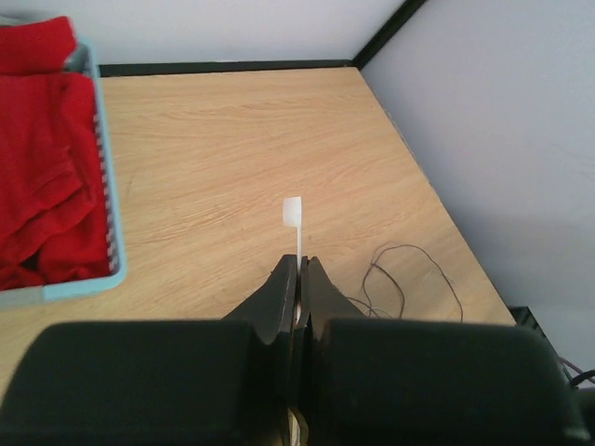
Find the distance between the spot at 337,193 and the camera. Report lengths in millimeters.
Approximately 661 millimeters.
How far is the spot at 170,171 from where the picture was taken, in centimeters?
Its depth is about 49.3 centimeters.
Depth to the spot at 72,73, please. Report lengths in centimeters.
The spot at 72,73 sits about 37.0 centimeters away.
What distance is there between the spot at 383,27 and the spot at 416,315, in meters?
The distance is about 0.671 meters.
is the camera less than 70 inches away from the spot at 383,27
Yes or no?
Yes
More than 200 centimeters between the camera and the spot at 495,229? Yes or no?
No
